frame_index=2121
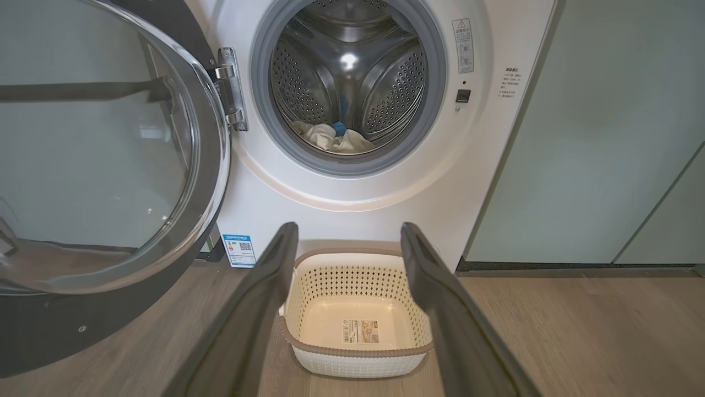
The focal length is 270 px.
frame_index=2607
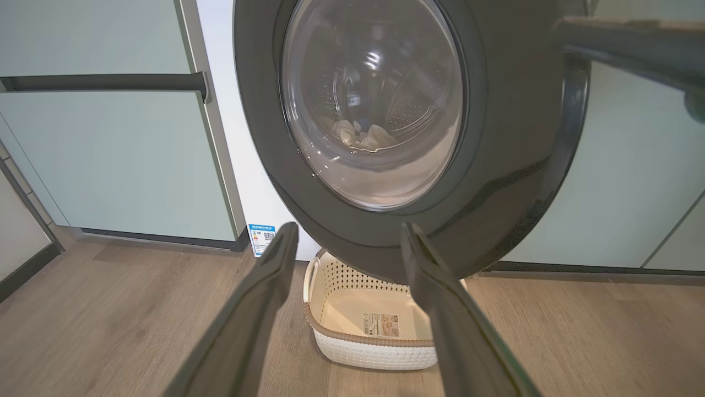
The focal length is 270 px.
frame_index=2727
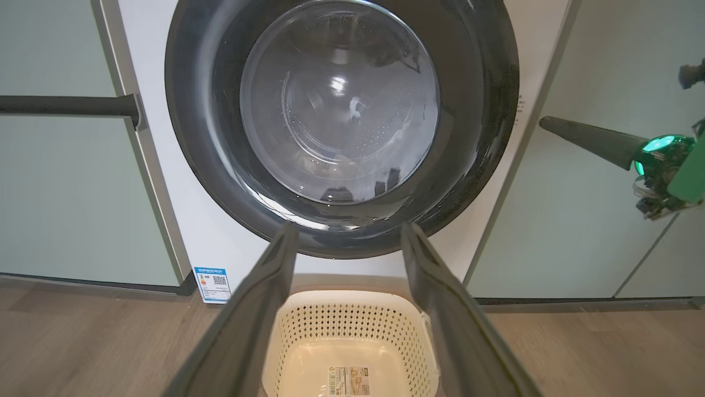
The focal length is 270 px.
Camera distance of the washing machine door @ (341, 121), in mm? approximately 426mm
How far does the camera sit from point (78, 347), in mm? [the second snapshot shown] approximately 530mm
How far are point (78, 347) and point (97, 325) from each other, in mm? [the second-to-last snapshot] approximately 52mm
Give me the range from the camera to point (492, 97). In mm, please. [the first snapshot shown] approximately 446mm
